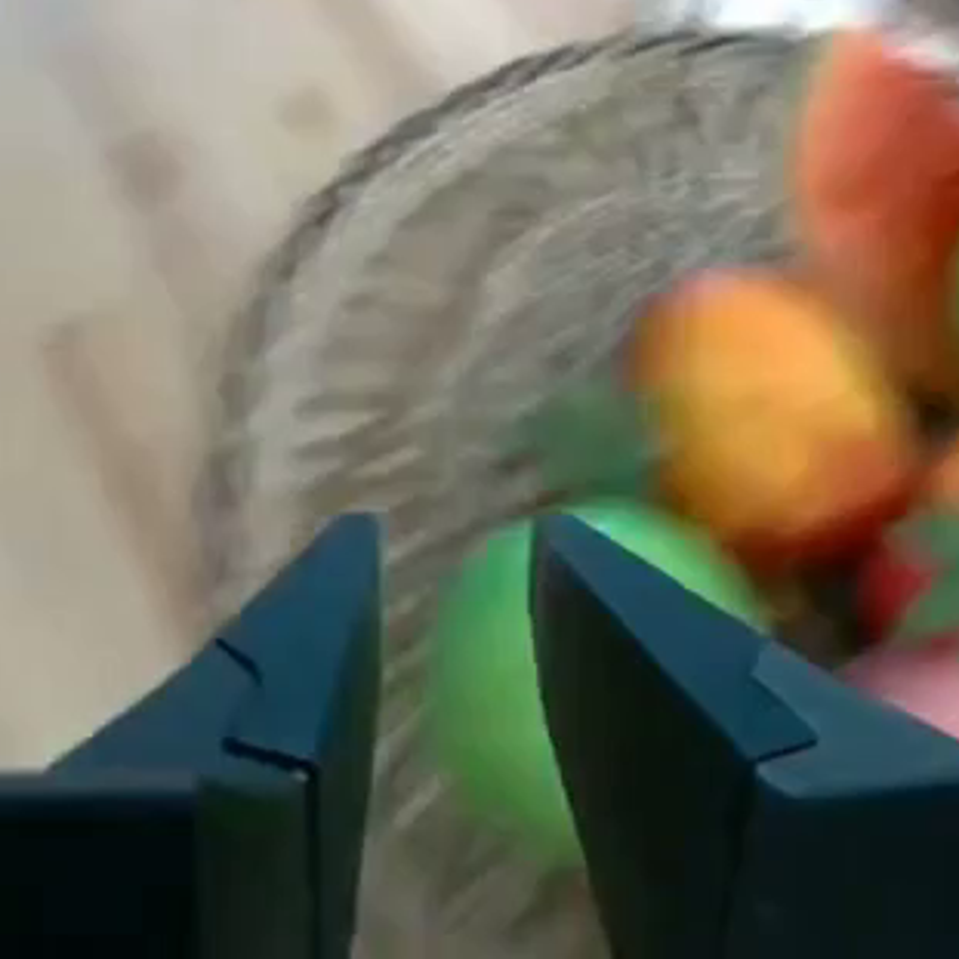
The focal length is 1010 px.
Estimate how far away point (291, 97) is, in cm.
38.4
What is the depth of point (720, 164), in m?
0.368
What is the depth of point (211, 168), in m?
0.368
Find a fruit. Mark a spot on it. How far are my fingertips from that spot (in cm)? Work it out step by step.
Where the fingertips would meet: pixel (482, 576), depth ≈ 10.9 cm
Fruit: pixel (905, 155), depth ≈ 27.6 cm
Forward = object depth - fingertip depth = 27.6 - 10.9 = 16.7 cm
Right of the fingertips ≈ 13.3 cm
Down from the fingertips ≈ -8.7 cm
Straight-line distance = √(forward² + right² + down²) = √(16.7² + 13.3² + (-8.7)²) = 23.1 cm
